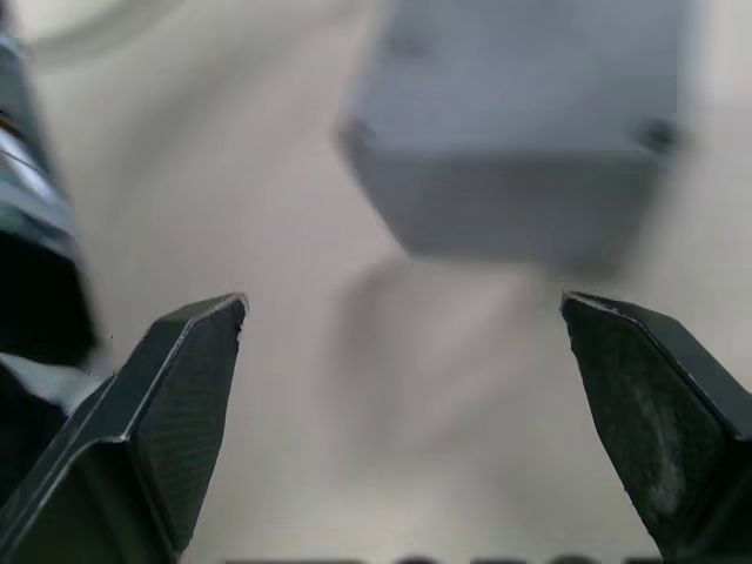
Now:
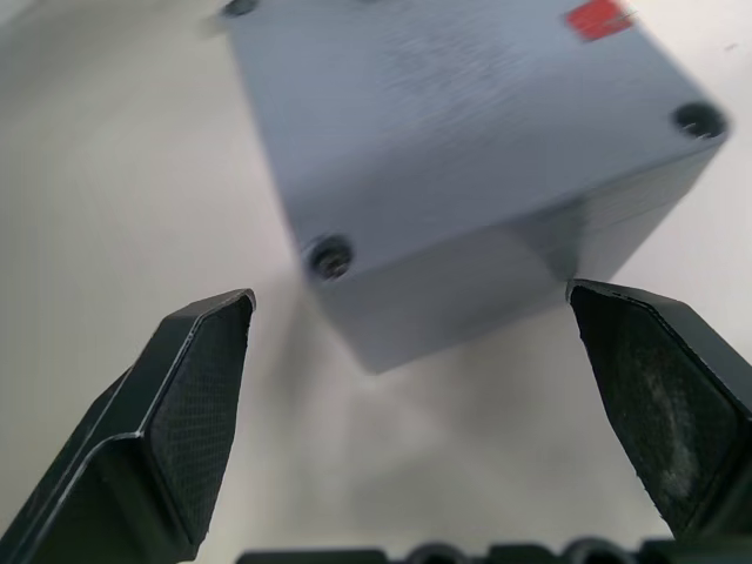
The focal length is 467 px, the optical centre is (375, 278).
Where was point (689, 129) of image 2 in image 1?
moved
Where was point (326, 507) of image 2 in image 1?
[454, 430]
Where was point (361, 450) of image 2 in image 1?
[476, 379]
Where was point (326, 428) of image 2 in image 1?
[441, 365]
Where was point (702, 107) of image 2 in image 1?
moved
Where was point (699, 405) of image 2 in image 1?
on the gripper
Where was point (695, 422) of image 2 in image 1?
on the gripper
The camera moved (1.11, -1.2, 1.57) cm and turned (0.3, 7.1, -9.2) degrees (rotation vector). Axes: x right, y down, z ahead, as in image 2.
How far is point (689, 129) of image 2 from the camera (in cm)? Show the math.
In image 1: it moved, so can't triangulate
Estimated depth ≈ 7.3 cm
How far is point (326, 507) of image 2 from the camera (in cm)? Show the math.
In image 1: (454, 430)
Lens distortion: small
With the camera's turn undone = (454, 430) rotated by (-0.3, -7.1, 9.2) degrees = (371, 437)
Disparity in y = 437 - 507 = -70 px
Pixels from centre = 437 - 278 = 159 px
Depth = (focal length · move down - pixels from centre · move ahead) / disparity = (467 · (-1.2) - 159 · 1.57) / (-70) = (-560.4 - 249.63) / (-70) = -810.03 / (-70) = 11.6 cm
